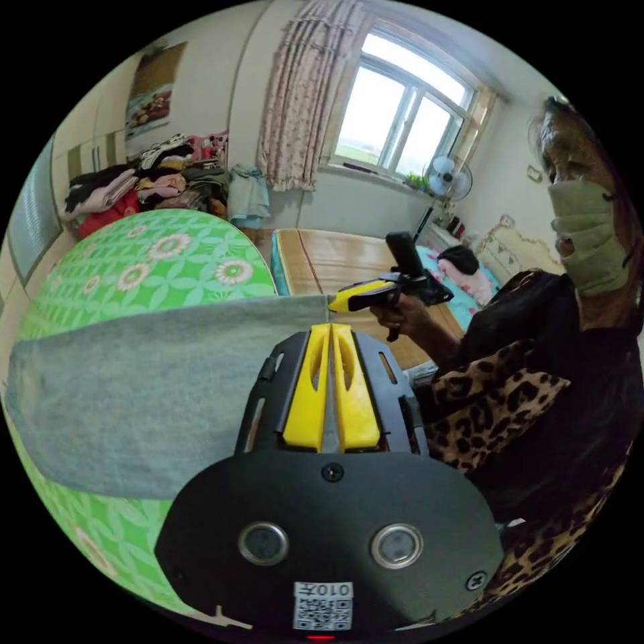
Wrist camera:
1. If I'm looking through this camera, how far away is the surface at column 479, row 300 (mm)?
Around 1134 mm.
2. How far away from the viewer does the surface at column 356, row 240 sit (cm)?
122.0 cm, roughly.
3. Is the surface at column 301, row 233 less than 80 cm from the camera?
No.
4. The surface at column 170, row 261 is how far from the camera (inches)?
Close to 12.7 in.
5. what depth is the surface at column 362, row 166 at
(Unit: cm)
About 165.5 cm from the camera.
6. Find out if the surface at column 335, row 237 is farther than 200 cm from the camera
No.
